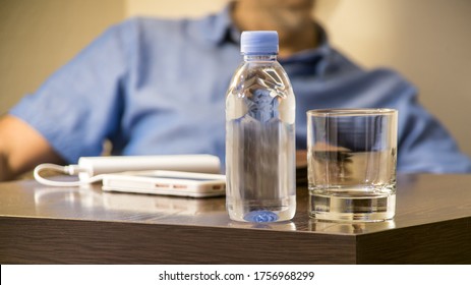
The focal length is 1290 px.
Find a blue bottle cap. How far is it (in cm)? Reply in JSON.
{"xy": [258, 42], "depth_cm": 106.3}
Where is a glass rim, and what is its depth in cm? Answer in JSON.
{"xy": [351, 112], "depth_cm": 104.6}
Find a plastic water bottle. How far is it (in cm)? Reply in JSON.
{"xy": [260, 134], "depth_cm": 109.0}
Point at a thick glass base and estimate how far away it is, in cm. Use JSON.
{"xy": [352, 207], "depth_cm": 104.2}
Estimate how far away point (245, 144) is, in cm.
108.5
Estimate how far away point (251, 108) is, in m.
1.107
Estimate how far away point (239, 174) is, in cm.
108.1
